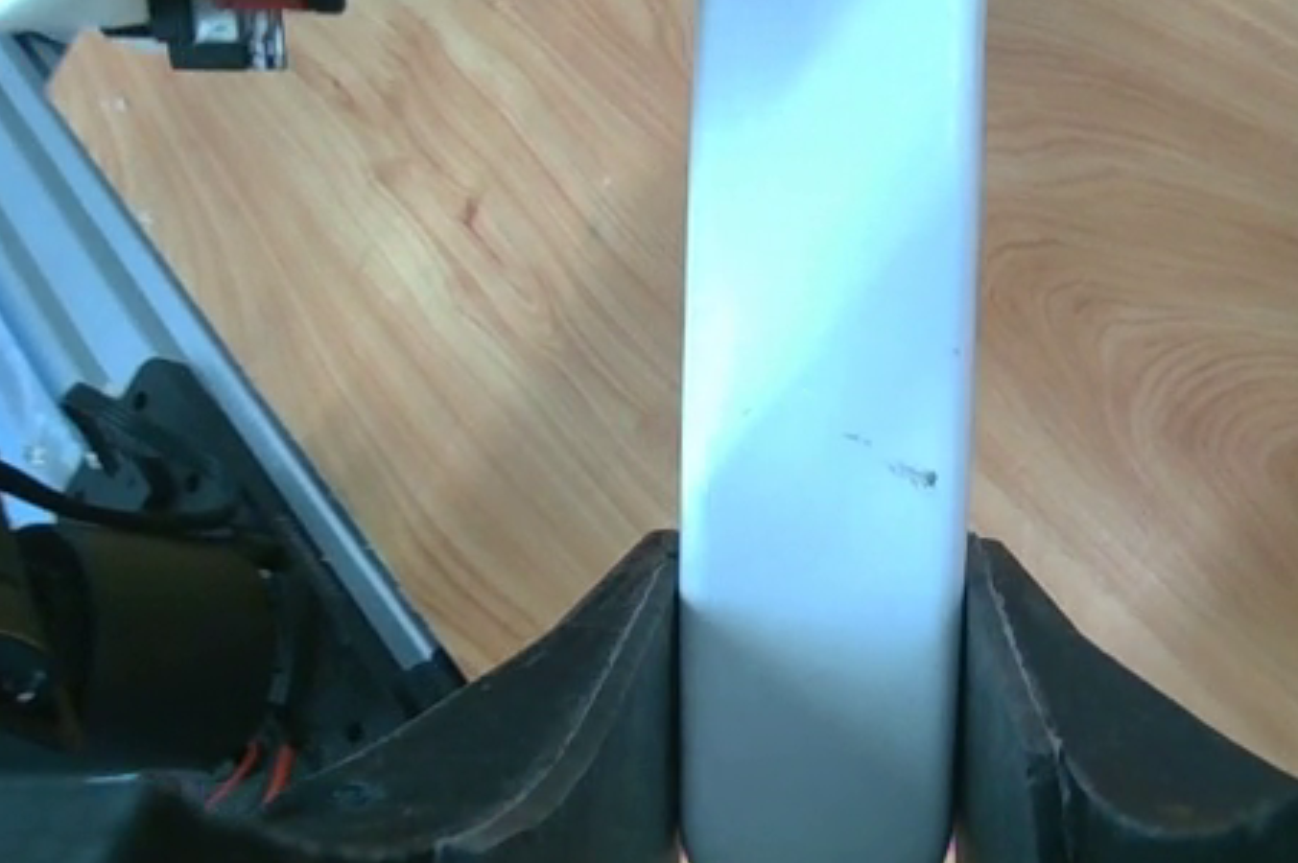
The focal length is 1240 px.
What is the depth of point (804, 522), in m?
0.12
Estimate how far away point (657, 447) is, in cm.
29.7
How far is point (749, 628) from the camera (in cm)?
11.7
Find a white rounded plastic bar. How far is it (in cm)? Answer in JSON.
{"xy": [838, 116], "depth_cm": 11.4}
